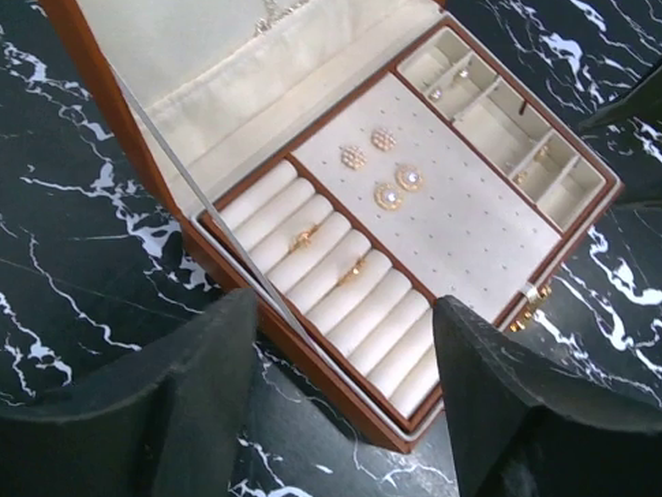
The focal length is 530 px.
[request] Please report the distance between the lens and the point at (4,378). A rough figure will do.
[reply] 299 mm
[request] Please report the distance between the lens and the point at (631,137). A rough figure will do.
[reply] 434 mm
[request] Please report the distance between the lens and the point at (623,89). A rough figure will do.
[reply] 446 mm
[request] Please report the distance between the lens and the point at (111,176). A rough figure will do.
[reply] 341 mm
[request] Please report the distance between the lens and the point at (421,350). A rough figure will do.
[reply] 288 mm
